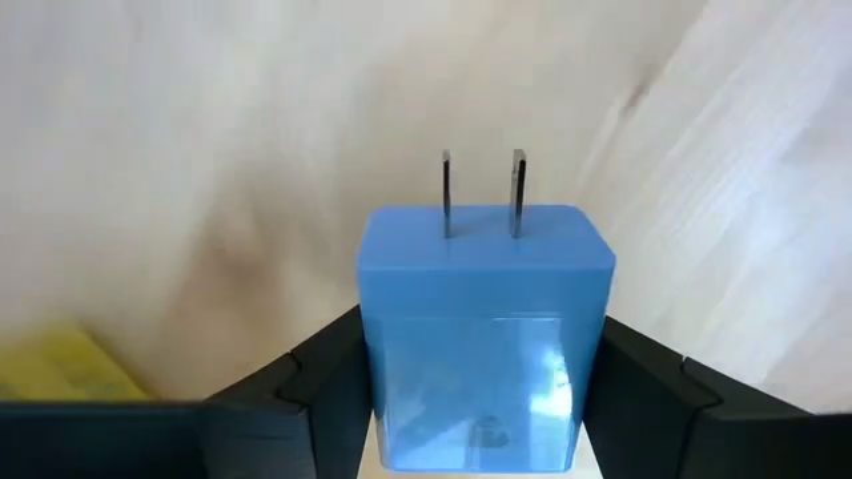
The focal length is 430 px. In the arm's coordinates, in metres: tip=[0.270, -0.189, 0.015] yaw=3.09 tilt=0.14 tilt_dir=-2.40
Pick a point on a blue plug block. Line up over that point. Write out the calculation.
Blue plug block: at (482, 334)
Going straight down, the gripper lands at: (469, 319)
Error right in the image ≈ -0.003 m
Error up in the image ≈ 0.010 m (measured in the arm's xy plane; from this camera angle, the point appears below the landing spot)
Image right, in the arm's axes = (cos(yaw), sin(yaw)) = (cos(3.09), sin(3.09)) = (-0.999, 0.052)
Image up, in the arm's axes = (-sin(yaw), cos(yaw)) = (-0.052, -0.999)
Move = error right · image right + error up · image up = -0.003 · (-0.999, 0.052) + 0.010 · (-0.052, -0.999) = (0.002, -0.010) m
Goal = tip + move = (0.270, -0.189) + (0.002, -0.010) = (0.272, -0.199) m
Length of the move = √(0.002² + (-0.010)²) = 0.010 m
Lined up to begin with (within 0.02 m)? 0.010 < 0.02, so yes
